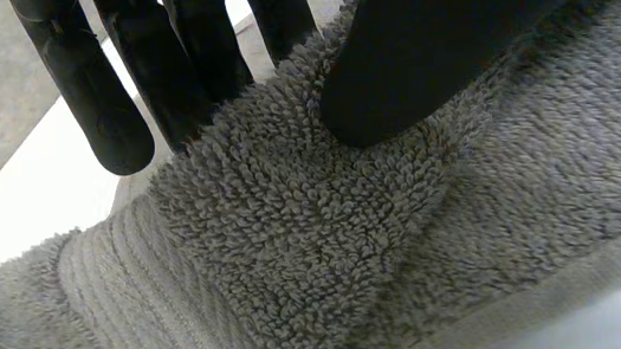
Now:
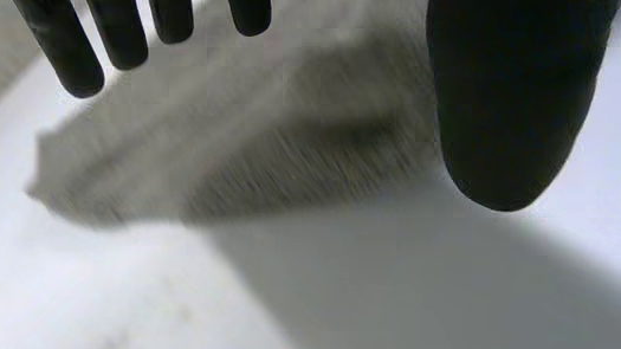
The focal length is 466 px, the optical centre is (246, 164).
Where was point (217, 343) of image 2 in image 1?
out of view
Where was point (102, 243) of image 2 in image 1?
out of view
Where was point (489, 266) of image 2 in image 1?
out of view
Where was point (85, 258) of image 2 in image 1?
out of view
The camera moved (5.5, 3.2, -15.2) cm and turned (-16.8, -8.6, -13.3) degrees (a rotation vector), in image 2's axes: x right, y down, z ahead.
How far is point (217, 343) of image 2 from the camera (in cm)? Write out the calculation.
Same point in image 1: out of view, so can't triangulate
Depth ≈ 19.4 cm
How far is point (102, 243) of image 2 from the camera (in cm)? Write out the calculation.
Same point in image 1: out of view, so can't triangulate
Depth ≈ 28.5 cm
